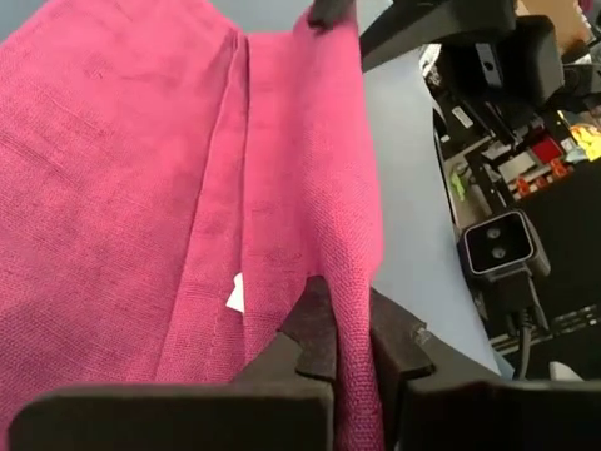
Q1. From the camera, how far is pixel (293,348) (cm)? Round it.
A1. around 7 cm

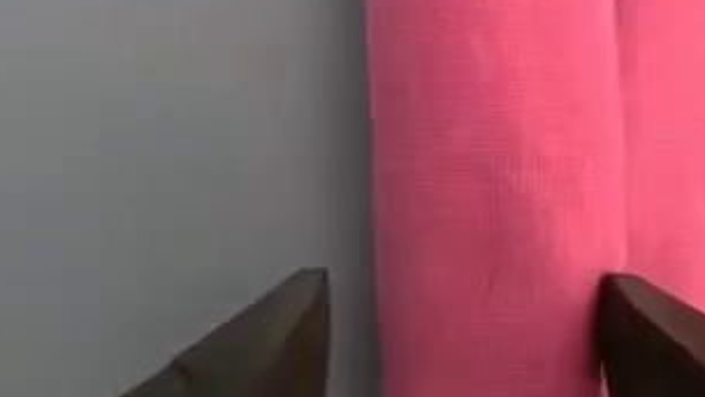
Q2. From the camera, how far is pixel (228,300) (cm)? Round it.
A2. around 13 cm

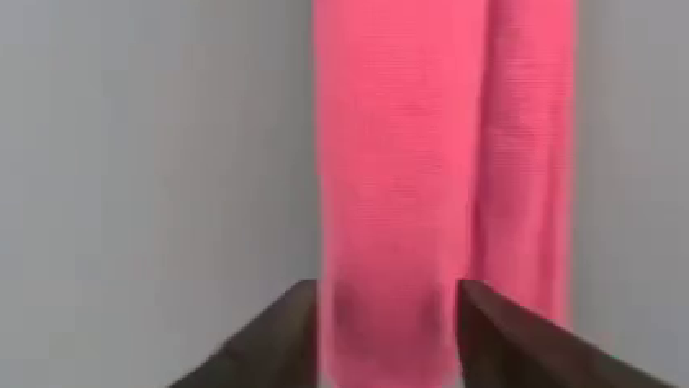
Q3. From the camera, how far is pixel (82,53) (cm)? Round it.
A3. around 16 cm

